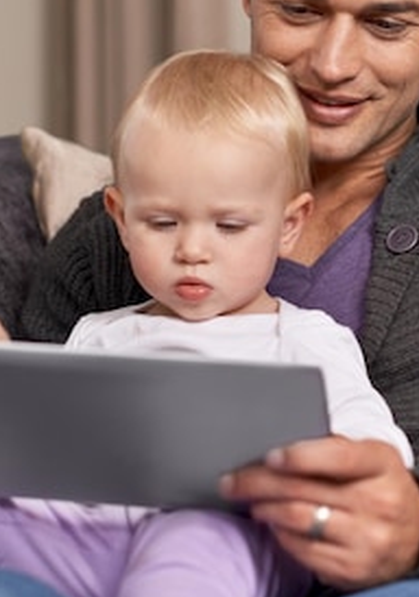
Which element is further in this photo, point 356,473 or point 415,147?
point 415,147

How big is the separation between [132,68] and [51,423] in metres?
2.43

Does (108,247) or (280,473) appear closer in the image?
(280,473)

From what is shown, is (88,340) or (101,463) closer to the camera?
(101,463)

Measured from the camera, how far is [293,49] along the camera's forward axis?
1.88 m

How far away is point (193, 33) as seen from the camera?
375 cm

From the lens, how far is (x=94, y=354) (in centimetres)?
130

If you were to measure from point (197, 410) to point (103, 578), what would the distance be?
252 mm

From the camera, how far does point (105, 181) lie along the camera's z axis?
7.27ft

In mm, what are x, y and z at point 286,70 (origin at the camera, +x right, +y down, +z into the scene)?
(77, -226, 1881)

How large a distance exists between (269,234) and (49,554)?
1.10 ft

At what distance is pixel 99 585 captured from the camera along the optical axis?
153 cm

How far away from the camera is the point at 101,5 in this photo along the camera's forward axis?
3793mm

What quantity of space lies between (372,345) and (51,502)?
39cm

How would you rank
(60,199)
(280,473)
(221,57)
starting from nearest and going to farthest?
(280,473)
(221,57)
(60,199)

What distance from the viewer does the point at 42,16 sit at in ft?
12.7

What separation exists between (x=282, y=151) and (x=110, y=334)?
0.74 feet

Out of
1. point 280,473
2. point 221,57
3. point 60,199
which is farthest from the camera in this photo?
point 60,199

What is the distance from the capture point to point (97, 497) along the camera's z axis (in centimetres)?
147

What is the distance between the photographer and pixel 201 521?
1449 millimetres

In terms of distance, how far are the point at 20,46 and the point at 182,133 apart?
2330mm

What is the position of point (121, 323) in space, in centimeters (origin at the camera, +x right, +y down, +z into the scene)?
(-8, 2, 169)

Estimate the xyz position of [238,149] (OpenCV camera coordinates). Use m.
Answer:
(0.03, -0.13, 1.60)
